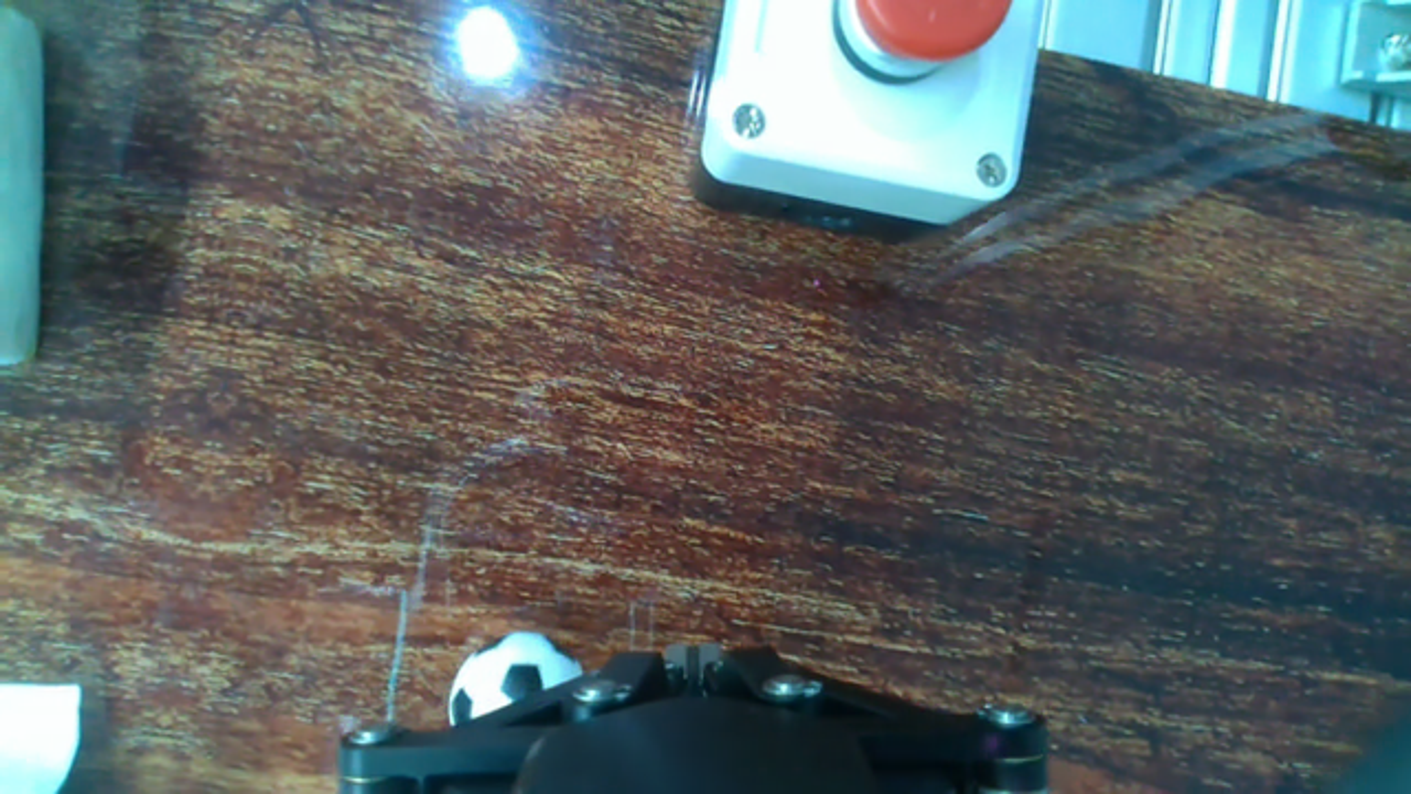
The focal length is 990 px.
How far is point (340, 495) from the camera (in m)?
0.277
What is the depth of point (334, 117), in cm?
27.9
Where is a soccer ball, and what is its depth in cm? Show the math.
Pixel: (521, 664)
Edge pixels: (451, 694), (559, 649)
Apparent size = √((559 − 451)² + (694 − 649)²) = 117 px
Physical size ≈ 3.0 cm
Distance = focal length × physical size ÷ apparent size = 990 × 3.0 ÷ 117 = 25.4 cm
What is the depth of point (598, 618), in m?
0.287
